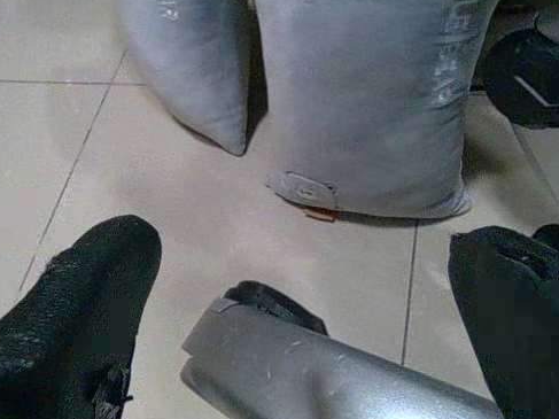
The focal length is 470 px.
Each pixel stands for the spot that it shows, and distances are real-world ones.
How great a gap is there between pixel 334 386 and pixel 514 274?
0.432 ft

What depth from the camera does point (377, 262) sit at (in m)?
0.630

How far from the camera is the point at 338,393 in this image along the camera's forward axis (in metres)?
0.193

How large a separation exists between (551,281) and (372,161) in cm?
44.4

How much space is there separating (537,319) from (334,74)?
1.293 feet

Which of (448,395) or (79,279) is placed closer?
(79,279)

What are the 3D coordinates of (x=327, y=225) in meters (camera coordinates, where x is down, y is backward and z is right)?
(0.022, -0.664, 0.068)

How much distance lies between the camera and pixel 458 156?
0.510 metres

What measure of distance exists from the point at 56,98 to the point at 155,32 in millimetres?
397

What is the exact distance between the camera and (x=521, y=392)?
3.11 inches

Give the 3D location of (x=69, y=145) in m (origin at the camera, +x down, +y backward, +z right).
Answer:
(-0.116, -0.826, -0.377)

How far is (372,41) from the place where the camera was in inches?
15.91

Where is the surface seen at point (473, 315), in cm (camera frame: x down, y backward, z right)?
(2.1, -9.6, 3.9)

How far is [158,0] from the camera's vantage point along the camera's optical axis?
548 mm

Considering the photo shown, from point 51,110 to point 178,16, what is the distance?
448 mm

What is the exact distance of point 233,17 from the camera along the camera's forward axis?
1.874 ft

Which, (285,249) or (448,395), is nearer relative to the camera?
(448,395)

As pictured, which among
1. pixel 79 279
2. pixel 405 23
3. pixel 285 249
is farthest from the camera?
pixel 285 249

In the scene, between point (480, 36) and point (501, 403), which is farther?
point (480, 36)

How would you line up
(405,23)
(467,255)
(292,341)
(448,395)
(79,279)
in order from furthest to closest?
(405,23) → (292,341) → (448,395) → (467,255) → (79,279)

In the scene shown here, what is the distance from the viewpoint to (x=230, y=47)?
596 millimetres

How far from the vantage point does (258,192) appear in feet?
2.315

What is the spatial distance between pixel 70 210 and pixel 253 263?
1.094 ft
